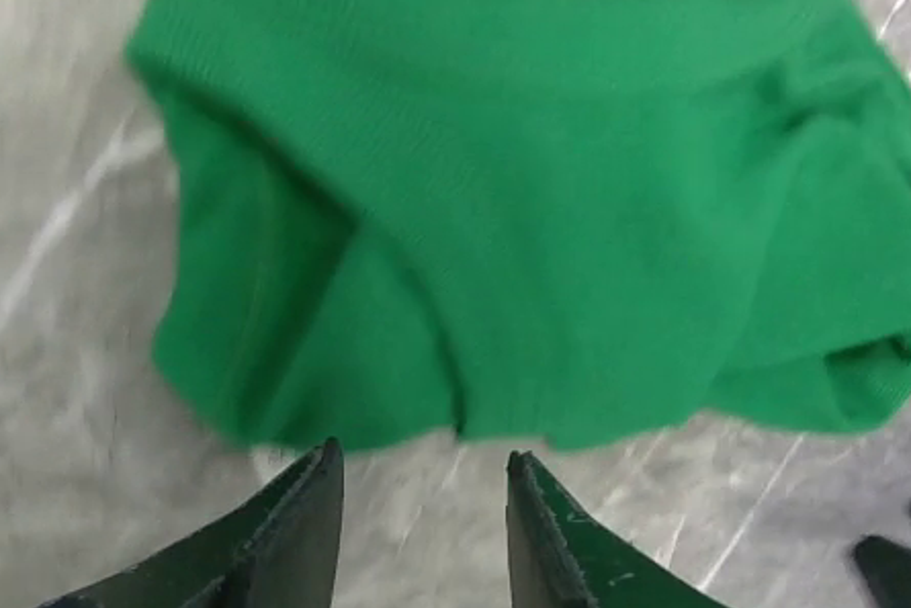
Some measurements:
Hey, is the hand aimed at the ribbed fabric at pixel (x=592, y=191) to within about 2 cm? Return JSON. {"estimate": false}
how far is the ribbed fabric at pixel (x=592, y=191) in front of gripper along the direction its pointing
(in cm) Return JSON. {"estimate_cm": 6.9}
